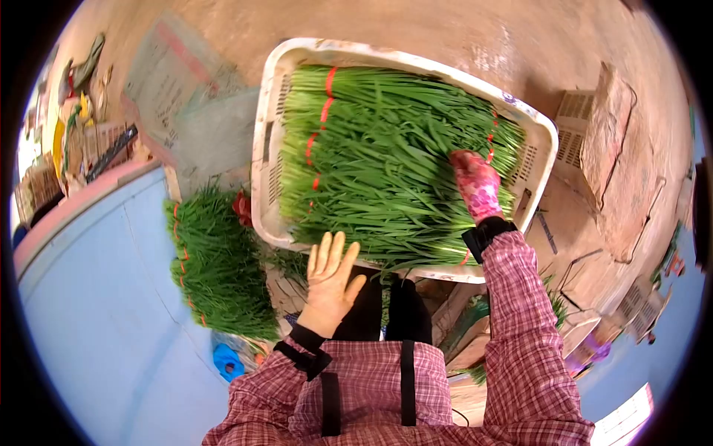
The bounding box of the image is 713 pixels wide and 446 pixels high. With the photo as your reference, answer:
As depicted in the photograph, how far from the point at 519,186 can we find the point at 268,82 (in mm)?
643

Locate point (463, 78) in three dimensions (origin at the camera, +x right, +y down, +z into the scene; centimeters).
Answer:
(19.1, -25.9, 34.7)

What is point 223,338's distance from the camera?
117.7cm

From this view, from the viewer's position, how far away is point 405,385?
347 millimetres

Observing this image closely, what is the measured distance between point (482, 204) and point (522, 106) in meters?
0.238

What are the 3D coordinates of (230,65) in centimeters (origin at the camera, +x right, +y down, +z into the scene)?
(-47.0, -53.6, 59.0)

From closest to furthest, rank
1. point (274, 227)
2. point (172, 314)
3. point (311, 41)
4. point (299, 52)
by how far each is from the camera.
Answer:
point (311, 41), point (299, 52), point (274, 227), point (172, 314)

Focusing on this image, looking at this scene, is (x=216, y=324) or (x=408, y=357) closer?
(x=408, y=357)

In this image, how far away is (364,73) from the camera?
41.7cm

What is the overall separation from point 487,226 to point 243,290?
1033 millimetres

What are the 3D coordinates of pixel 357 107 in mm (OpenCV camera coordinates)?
(-10, -219, 434)

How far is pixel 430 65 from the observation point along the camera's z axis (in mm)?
342

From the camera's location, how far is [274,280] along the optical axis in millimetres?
1023

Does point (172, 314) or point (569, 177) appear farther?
point (172, 314)

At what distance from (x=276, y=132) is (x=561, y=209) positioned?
4.075 ft

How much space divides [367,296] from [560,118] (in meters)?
0.990

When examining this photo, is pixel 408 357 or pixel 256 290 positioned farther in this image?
pixel 256 290

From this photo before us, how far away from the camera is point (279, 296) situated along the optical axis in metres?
1.068

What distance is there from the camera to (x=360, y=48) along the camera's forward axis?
0.333 metres

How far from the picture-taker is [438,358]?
44.7cm

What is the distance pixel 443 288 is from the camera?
1019 millimetres

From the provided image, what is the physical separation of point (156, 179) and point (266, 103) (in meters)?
0.821

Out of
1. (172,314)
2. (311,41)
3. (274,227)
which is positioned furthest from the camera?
(172,314)
